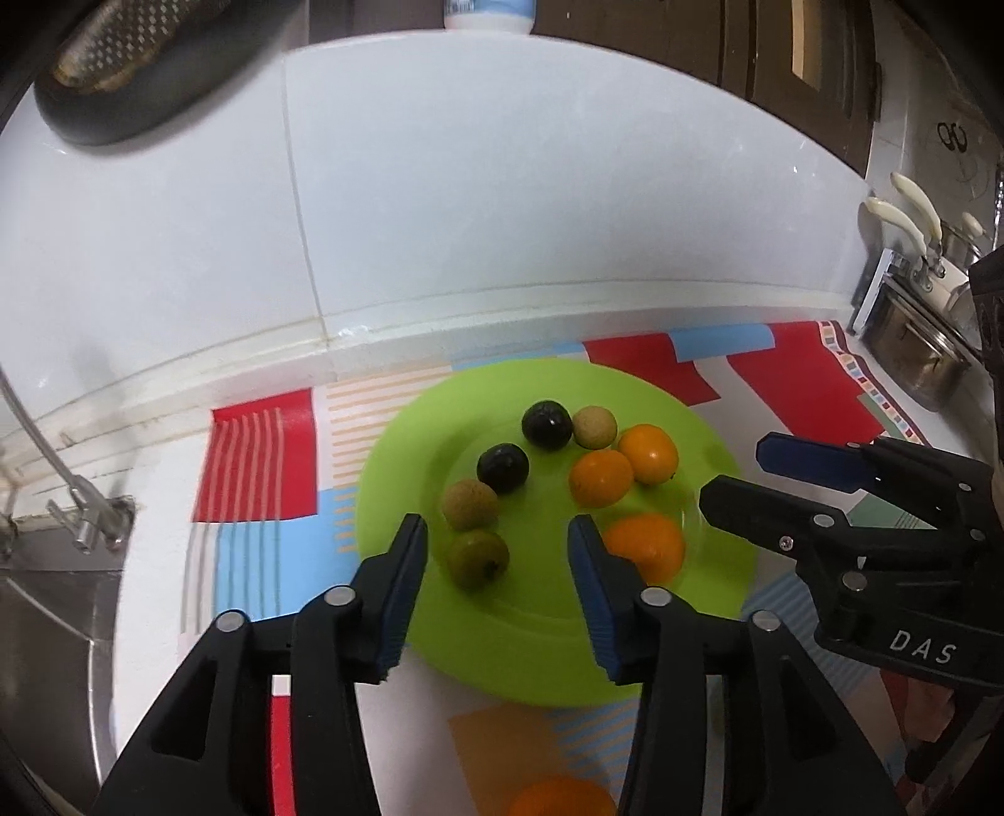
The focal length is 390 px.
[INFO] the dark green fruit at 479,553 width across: 2.8 cm.
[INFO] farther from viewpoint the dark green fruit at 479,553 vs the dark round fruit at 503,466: The dark round fruit.
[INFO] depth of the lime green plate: 14.7 cm.
